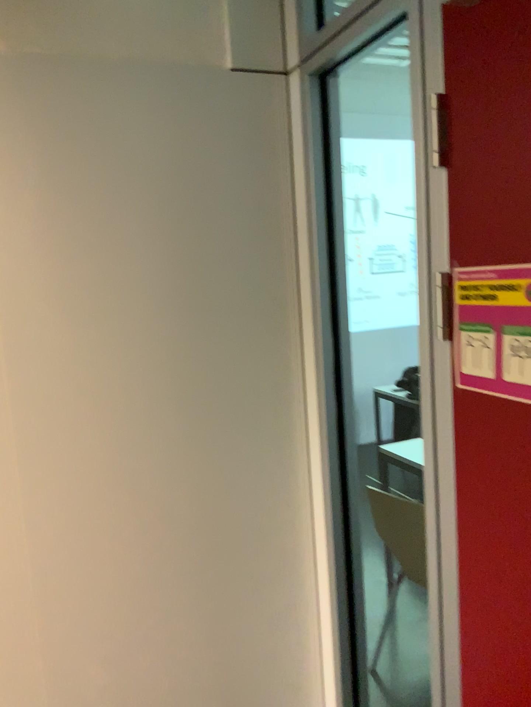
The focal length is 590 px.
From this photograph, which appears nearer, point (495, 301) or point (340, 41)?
point (495, 301)

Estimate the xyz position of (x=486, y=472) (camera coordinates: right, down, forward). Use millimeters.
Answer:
(376, 214, 995)

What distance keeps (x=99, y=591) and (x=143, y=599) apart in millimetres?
115

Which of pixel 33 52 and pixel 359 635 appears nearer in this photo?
pixel 33 52

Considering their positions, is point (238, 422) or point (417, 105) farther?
point (238, 422)

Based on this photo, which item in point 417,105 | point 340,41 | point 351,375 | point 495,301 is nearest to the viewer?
point 495,301

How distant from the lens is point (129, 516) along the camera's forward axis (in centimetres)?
145

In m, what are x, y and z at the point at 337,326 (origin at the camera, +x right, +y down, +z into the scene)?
(0.19, -0.05, 1.53)

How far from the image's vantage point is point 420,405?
1.14 metres

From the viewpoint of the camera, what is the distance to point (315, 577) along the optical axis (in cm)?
167

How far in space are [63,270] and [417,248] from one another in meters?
0.79

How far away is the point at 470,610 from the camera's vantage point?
107 centimetres

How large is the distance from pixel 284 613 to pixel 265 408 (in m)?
0.59

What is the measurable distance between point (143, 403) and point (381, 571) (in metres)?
0.86

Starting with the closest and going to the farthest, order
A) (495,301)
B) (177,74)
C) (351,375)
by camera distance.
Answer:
(495,301) < (177,74) < (351,375)

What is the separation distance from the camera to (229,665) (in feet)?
5.21

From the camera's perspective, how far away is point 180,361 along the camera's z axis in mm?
1464

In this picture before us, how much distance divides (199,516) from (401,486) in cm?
59

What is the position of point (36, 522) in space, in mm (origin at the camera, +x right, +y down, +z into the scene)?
(-530, 410, 1366)

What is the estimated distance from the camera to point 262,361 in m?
1.56

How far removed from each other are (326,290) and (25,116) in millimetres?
809

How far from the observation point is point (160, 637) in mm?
1505

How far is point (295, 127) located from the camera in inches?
59.6
